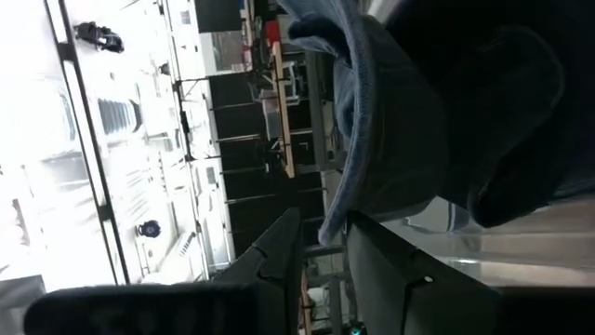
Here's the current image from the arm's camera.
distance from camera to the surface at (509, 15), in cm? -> Around 20.7cm.
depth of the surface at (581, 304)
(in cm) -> Close to 3.7cm.
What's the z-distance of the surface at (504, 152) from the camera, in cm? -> It's about 21.1cm away.
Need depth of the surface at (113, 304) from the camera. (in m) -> 0.035m or so.
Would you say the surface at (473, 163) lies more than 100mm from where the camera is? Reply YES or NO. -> YES
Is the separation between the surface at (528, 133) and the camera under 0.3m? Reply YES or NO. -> YES
